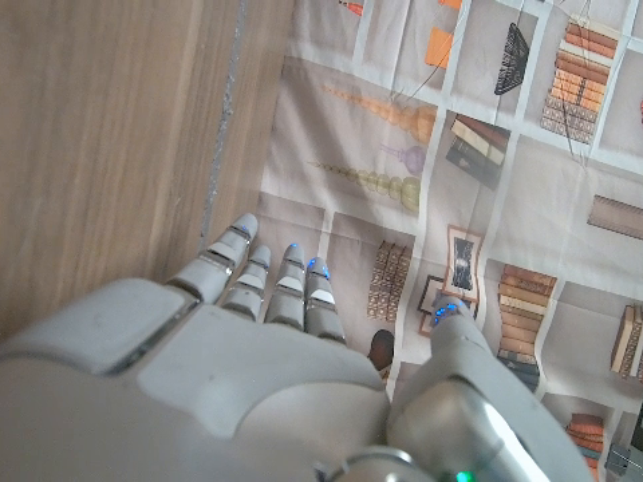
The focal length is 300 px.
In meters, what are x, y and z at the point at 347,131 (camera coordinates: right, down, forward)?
(0.043, -0.164, 0.496)

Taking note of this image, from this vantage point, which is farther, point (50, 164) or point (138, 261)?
point (138, 261)

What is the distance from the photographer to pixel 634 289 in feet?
1.824

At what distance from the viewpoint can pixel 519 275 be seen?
1.765ft

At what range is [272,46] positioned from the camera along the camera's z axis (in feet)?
1.233

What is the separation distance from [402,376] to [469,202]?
0.309m

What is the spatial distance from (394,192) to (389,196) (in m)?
0.011

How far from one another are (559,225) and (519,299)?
0.459ft

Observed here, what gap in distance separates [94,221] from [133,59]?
5.8 cm

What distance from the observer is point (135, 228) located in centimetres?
13.8

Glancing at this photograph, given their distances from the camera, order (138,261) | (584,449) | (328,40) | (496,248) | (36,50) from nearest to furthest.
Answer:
(36,50), (138,261), (328,40), (496,248), (584,449)

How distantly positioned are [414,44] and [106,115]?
0.521 meters

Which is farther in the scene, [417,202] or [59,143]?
[417,202]

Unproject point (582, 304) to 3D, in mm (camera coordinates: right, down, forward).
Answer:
(487, 111, 551)

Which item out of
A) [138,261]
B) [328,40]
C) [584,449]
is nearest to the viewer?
[138,261]

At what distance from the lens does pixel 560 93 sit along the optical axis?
1.708ft

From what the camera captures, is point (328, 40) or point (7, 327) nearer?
point (7, 327)

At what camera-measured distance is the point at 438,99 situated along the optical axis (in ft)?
1.662

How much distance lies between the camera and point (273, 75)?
42.0cm

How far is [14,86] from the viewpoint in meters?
0.074

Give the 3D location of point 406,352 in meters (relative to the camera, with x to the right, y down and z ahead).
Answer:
(0.154, 0.187, 0.534)

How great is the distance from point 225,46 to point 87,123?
0.482 feet

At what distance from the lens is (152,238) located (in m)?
0.156
